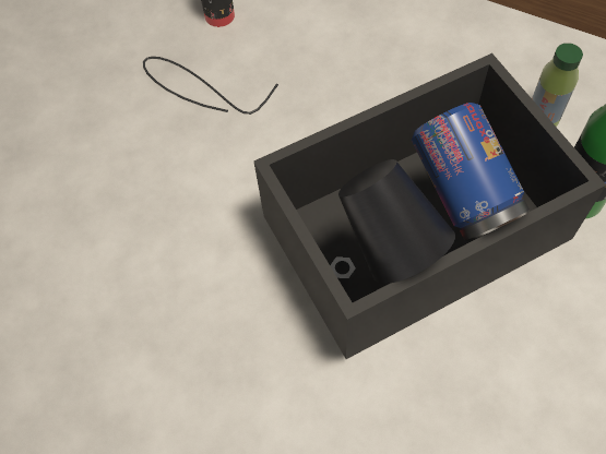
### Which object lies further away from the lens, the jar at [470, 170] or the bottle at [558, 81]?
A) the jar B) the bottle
B

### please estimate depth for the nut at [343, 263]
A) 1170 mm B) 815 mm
B

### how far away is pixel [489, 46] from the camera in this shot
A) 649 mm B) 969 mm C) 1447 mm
B

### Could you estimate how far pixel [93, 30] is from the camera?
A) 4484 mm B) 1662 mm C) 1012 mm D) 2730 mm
C

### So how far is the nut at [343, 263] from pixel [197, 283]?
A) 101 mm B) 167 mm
B

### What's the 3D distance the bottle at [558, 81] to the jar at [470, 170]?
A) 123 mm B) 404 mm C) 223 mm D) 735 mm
C

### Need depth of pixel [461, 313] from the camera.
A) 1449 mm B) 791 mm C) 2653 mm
B

